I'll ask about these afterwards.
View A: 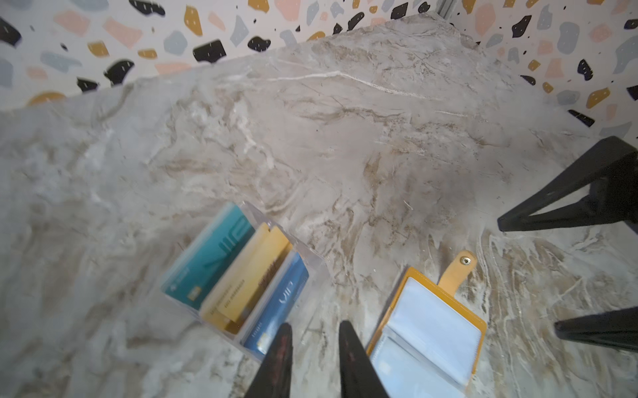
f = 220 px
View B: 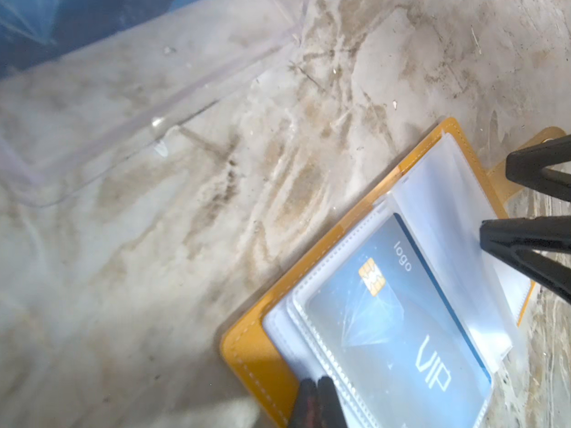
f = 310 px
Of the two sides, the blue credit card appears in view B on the right.
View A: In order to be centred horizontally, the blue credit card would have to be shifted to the right.
